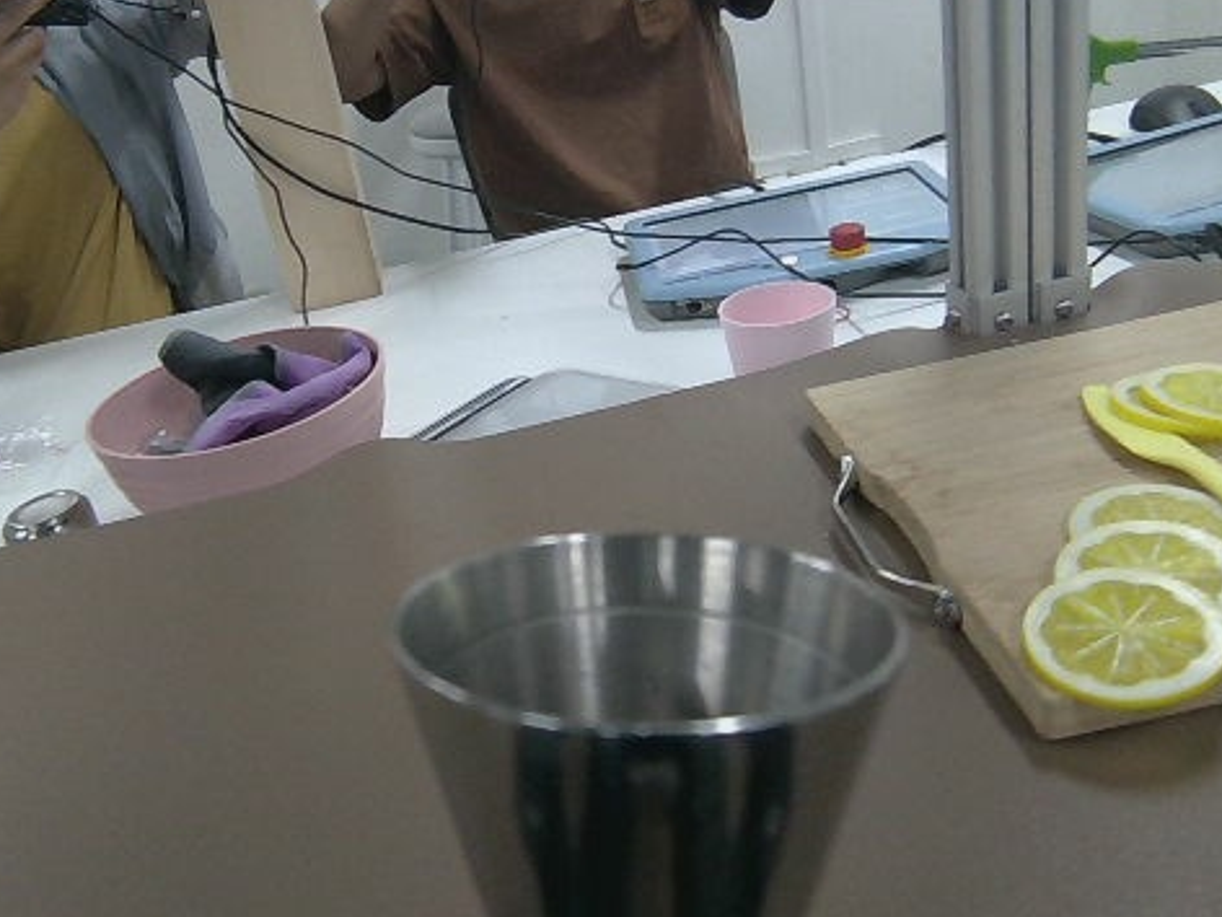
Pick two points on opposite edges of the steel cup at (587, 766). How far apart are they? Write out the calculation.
Physical size ≈ 5.7 cm
Edges: (433, 766), (860, 766)
Apparent size = 860 - 433 = 427 px
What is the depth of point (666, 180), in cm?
154.1
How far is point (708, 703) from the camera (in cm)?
19.3
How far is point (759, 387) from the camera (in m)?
0.632
